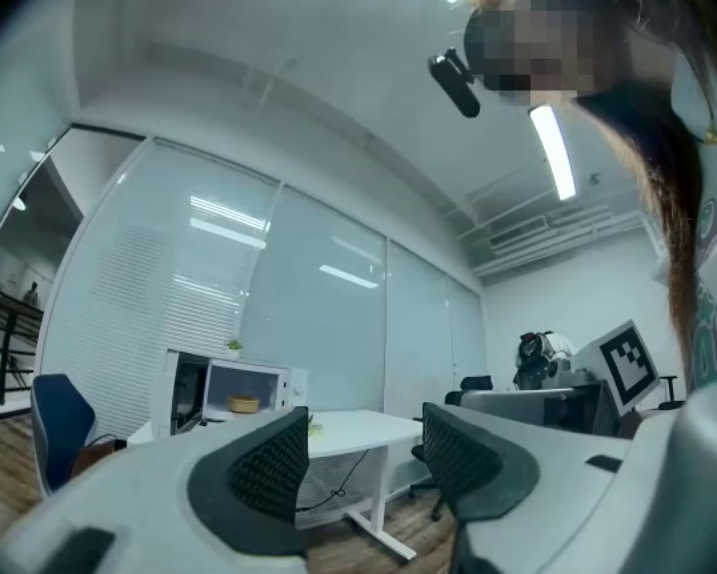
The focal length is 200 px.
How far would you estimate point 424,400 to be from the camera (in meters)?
1.622

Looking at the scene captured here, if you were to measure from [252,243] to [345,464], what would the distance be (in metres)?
1.493

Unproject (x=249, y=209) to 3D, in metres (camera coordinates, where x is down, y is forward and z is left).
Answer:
(-0.526, 1.228, 0.720)

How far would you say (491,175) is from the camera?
2152 mm

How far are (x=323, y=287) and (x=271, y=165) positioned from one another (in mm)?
1054

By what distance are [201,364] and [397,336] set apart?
1413mm

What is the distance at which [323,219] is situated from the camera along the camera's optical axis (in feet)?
5.132

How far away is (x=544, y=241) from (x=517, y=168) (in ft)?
3.488

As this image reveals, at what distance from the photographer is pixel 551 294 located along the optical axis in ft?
7.538

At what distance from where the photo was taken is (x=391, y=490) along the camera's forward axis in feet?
3.680

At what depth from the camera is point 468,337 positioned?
2.422m

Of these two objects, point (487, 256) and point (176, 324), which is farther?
point (487, 256)

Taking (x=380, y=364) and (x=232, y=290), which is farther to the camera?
(x=380, y=364)

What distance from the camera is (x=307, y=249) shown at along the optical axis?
55.00 inches

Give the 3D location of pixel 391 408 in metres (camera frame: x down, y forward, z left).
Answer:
(0.944, 1.389, -0.254)

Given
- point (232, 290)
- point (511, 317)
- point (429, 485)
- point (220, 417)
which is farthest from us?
point (511, 317)

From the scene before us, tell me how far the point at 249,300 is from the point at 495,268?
3.311m

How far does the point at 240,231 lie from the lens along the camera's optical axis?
3.781ft

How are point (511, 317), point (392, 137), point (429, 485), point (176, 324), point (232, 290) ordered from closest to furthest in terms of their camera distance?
point (176, 324) < point (232, 290) < point (429, 485) < point (392, 137) < point (511, 317)

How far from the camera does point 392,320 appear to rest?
1.670 metres

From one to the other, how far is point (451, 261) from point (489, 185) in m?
1.172

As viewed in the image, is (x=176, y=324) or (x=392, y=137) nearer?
(x=176, y=324)

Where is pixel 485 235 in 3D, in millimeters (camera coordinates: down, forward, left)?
(-871, 2893, -2026)
